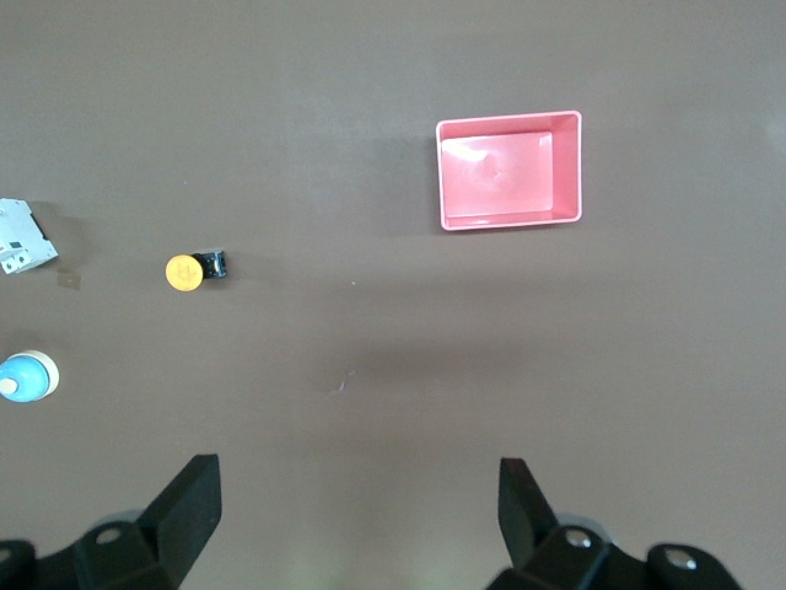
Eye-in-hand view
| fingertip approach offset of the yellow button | 35 cm |
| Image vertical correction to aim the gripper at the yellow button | up |
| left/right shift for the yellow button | left by 21 cm |
